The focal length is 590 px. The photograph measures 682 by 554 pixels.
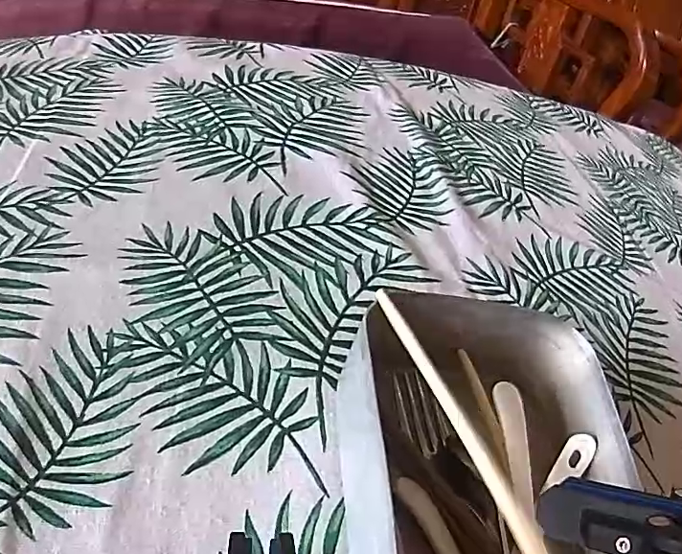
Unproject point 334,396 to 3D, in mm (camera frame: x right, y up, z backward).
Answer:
(-3, -56, -273)

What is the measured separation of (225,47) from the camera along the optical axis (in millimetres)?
541

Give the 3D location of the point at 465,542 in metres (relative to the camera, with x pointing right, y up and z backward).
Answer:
(0.054, -0.108, -0.224)

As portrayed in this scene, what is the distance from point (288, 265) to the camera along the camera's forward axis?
327 millimetres

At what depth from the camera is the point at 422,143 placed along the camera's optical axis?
0.477 meters

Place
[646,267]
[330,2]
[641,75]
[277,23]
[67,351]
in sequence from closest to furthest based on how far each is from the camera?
1. [67,351]
2. [646,267]
3. [641,75]
4. [277,23]
5. [330,2]

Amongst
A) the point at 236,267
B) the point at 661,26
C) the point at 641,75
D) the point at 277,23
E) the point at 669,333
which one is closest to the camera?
the point at 236,267

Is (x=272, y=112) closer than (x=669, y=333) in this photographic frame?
No

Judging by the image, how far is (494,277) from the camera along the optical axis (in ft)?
1.222

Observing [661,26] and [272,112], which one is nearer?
[272,112]

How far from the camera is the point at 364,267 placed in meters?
0.343

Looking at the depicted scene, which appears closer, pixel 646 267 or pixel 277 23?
pixel 646 267

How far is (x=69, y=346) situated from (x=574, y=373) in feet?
0.802

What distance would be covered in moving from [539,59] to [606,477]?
3.046 feet

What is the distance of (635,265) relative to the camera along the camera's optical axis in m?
0.450

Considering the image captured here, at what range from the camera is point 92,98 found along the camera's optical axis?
42.6cm

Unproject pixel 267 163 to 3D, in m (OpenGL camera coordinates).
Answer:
(-0.049, 0.080, -0.404)

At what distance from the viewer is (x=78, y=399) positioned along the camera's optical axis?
0.237 m

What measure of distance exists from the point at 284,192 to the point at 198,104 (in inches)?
4.88

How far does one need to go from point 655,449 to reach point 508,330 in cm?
13.5

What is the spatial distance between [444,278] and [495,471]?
0.534 ft

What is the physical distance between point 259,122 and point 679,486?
1.246ft

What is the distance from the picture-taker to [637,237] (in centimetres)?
49.0
